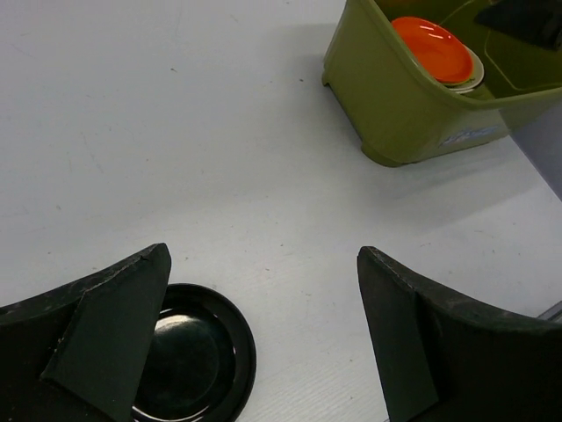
Input: For this image, determine the depth of the bin @ (413, 105). [metres]
Output: 0.424 meters.
Input: I need the actual distance from pixel (435, 406) to pixel (37, 378), not the on-screen one. [metres]
Output: 0.087 meters.
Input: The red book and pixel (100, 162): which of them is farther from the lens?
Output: Not found.
Input: Could you check which is nearer to the camera, pixel (311, 367) or the orange-red plate?
Output: Pixel (311, 367).
Input: Locate the black plate with one point.
Output: (189, 360)
Input: Depth reading at pixel (65, 250) (metres)?
Output: 0.357 meters.
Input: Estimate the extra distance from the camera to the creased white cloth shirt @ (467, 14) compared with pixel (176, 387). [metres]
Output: Not found.
